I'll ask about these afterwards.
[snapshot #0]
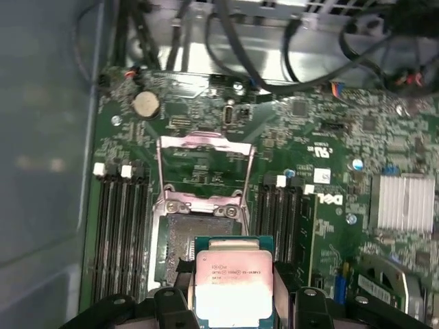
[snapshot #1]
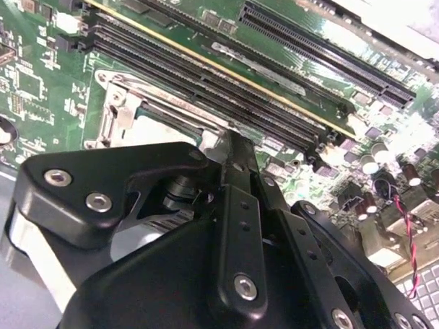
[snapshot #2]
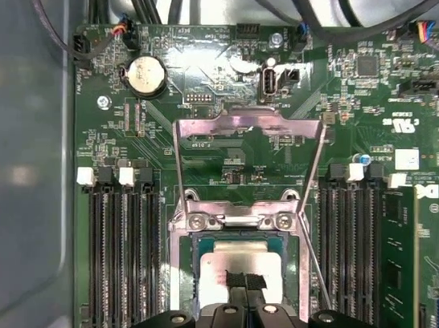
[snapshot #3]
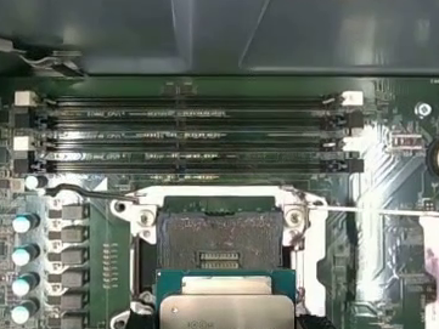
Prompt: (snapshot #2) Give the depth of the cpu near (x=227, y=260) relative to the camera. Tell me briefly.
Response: The estimated depth of the cpu near (x=227, y=260) from the camera is 16.7cm.

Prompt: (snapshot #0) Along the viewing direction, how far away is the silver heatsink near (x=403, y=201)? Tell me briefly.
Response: The distance between the lens and the silver heatsink near (x=403, y=201) is 21.2cm.

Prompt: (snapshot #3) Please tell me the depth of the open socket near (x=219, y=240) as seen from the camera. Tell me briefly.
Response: The distance between the lens and the open socket near (x=219, y=240) is 22.8cm.

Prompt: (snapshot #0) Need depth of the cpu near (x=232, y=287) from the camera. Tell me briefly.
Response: The cpu near (x=232, y=287) sits 15.0cm from the camera.

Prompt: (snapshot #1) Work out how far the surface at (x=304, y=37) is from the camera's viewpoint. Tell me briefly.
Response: The range from the camera to the surface at (x=304, y=37) is 12.6cm.

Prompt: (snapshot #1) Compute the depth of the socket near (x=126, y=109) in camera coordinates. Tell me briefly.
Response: The socket near (x=126, y=109) has a depth from the camera of 17.0cm.

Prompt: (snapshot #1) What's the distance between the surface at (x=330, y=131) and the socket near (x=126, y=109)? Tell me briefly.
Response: The straight-line distance between the surface at (x=330, y=131) and the socket near (x=126, y=109) is 11.6cm.

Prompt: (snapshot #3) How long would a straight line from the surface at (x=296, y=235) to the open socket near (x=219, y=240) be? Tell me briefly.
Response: Going straight from the surface at (x=296, y=235) to the open socket near (x=219, y=240) covers 3.6cm.

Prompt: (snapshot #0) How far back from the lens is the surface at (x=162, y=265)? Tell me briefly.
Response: From where the picture was taken, the surface at (x=162, y=265) is about 21.4cm away.

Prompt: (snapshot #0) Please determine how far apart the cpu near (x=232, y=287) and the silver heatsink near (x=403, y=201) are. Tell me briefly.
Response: distance from the cpu near (x=232, y=287) to the silver heatsink near (x=403, y=201) is roughly 15.6cm

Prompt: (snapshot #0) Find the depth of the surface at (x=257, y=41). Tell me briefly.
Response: Measured from the camera, the surface at (x=257, y=41) is 23.6cm away.

